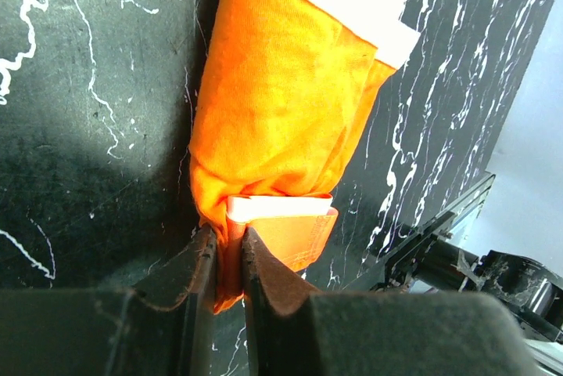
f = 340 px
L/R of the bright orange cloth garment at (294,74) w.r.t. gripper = right
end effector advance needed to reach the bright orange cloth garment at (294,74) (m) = 0.028
